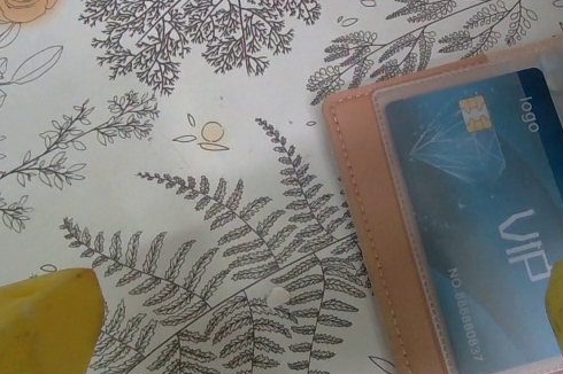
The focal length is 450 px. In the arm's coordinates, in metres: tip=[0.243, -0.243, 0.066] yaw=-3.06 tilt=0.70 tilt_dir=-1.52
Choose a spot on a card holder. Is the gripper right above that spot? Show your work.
Card holder: at (356, 193)
Where the gripper would land: (319, 270)
Offset right in the picture ≈ 0.013 m
Offset up in the picture ≈ 0.024 m
Picture right, in the arm's axes = (cos(yaw), sin(yaw)) = (cos(-3.06), sin(-3.06)) = (-0.997, -0.082)
Picture up, in the arm's axes = (-sin(yaw), cos(yaw)) = (0.082, -0.997)
Move = offset right * picture right + offset up * picture up = 0.013 * (-0.997, -0.082) + 0.024 * (0.082, -0.997) = (-0.011, -0.025) m
New position = tip + move = (0.243, -0.243) + (-0.011, -0.025) = (0.232, -0.268) m
Distance to move = sqrt((-0.011)^2 + (-0.025)^2) = 0.027 m
Lined up (within 0.02 m)? 0.027 >= 0.02, so no
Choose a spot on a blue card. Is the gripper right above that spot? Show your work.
Blue card: at (484, 193)
Where the gripper would land: (319, 270)
Offset right in the picture ≈ 0.052 m
Offset up in the picture ≈ 0.023 m
Picture right, in the arm's axes = (cos(yaw), sin(yaw)) = (cos(-3.06), sin(-3.06)) = (-0.997, -0.082)
Picture up, in the arm's axes = (-sin(yaw), cos(yaw)) = (0.082, -0.997)
Move = offset right * picture right + offset up * picture up = 0.052 * (-0.997, -0.082) + 0.023 * (0.082, -0.997) = (-0.050, -0.027) m
New position = tip + move = (0.243, -0.243) + (-0.050, -0.027) = (0.193, -0.270) m
Distance to move = sqrt((-0.050)^2 + (-0.027)^2) = 0.057 m
Lined up (within 0.02 m)? 0.057 >= 0.02, so no
